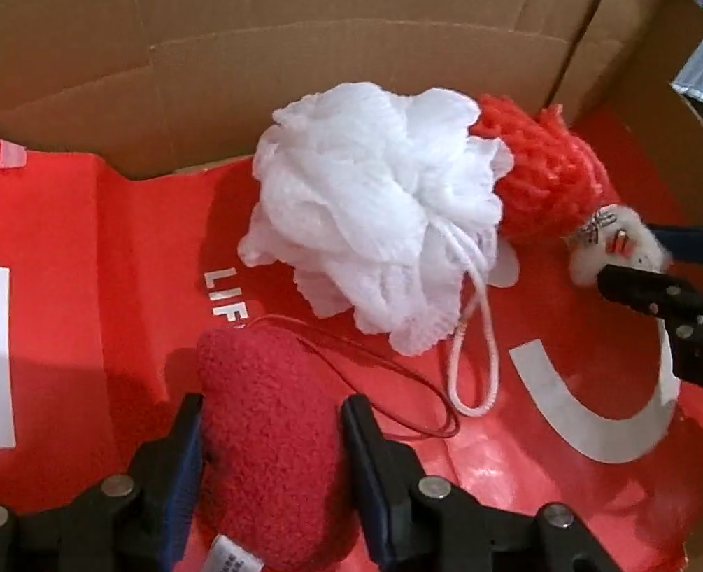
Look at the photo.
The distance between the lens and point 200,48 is 5.1 inches.
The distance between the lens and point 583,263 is 7.6 inches.
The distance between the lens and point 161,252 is 6.3 inches.
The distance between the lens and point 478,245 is 5.7 inches.
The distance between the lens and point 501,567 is 2.7 inches.
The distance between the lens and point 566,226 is 6.8 inches.
